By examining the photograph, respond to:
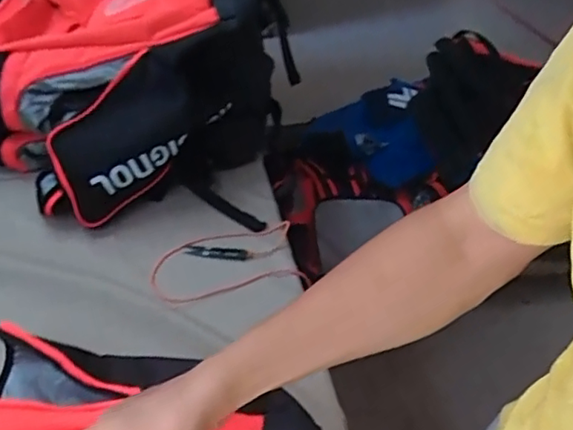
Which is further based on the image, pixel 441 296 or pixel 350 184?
pixel 350 184

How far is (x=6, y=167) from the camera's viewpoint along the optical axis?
104.5 centimetres

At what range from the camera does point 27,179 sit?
1043 mm

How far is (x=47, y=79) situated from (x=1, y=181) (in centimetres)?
21.2

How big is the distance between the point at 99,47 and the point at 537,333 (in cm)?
120.6

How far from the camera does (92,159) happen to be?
2.976 feet

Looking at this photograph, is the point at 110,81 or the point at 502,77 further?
the point at 502,77

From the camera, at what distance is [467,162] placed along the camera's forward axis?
1794 mm

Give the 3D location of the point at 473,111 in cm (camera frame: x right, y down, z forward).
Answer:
(58.8, -32.6, 185.0)

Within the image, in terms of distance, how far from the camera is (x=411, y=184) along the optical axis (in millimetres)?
1778

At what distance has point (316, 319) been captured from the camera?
0.455 m

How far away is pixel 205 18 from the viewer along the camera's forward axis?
963mm

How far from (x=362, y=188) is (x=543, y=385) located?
1.236 meters

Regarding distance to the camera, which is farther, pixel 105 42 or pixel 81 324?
pixel 105 42

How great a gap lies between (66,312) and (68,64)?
0.419 metres

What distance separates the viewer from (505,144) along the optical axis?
0.420 m

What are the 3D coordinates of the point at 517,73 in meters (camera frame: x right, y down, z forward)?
(0.726, -0.444, 1.845)

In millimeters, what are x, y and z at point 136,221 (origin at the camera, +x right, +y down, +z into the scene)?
(-242, 10, 950)

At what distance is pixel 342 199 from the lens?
1.740 metres

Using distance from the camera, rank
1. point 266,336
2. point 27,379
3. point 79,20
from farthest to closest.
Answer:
point 79,20
point 27,379
point 266,336

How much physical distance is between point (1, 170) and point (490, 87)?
1.432 m

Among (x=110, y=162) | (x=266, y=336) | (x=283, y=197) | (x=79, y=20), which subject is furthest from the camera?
(x=283, y=197)

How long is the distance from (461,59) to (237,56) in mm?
1091
